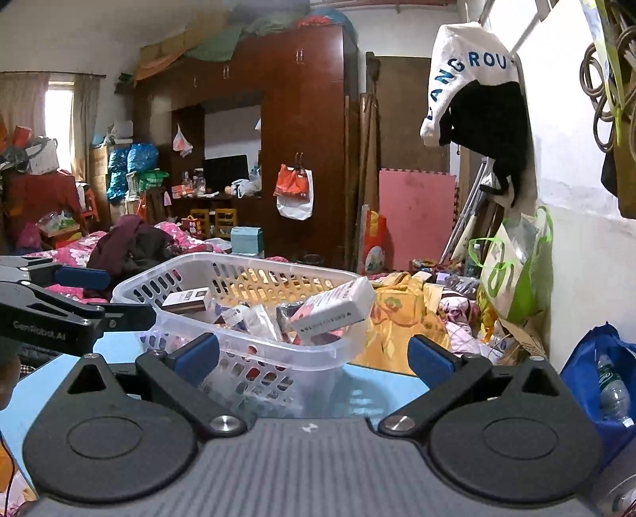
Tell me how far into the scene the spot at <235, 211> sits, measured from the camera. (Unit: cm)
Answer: Approximately 275.3 centimeters
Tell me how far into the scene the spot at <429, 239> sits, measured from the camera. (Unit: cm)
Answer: Approximately 258.5 centimeters
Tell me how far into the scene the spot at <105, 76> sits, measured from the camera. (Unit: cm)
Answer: Approximately 253.4 centimeters
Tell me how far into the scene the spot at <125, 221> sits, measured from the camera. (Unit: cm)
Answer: Approximately 124.5 centimeters
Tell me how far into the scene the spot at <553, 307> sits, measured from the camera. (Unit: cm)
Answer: Approximately 69.1 centimeters
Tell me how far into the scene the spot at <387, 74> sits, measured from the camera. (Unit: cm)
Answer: Approximately 236.1 centimeters
